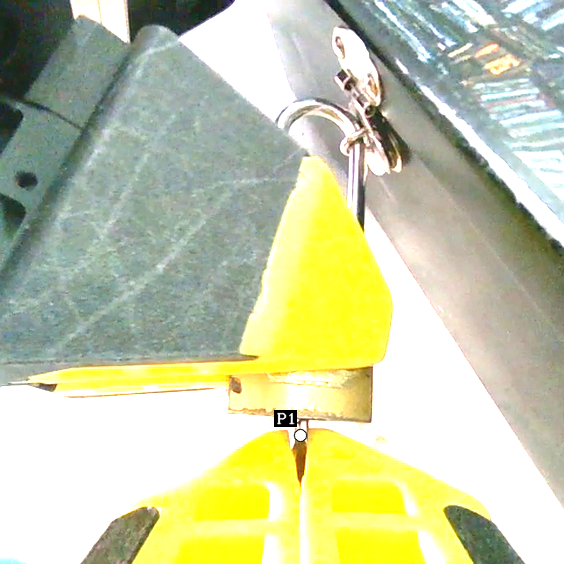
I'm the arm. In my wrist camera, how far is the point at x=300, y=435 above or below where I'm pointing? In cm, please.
In the eye-in-hand camera, the up/down gap between the gripper's aim and the point at x=300, y=435 is 0.7 centimeters up.
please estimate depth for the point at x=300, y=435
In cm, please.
The picture puts the point at x=300, y=435 at a depth of 8.9 centimeters.
